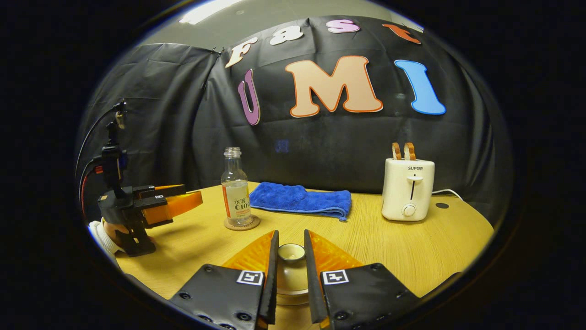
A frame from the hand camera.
**Question:** Estimate how far from the lens the folded blue towel near [302, 201] is. Use inches. Spell it out.
**Answer:** seventeen inches

**Question:** Range to the cream toaster near [409, 188]? Use inches. Spell it out.
**Answer:** ten inches

**Question:** Does the surface at [299, 232] or the surface at [191, 200] sit farther from the camera?
**Answer:** the surface at [299, 232]

**Question:** From this vantage point, how far off is the bottle near [236, 192]? Use inches. Spell it out.
**Answer:** eleven inches

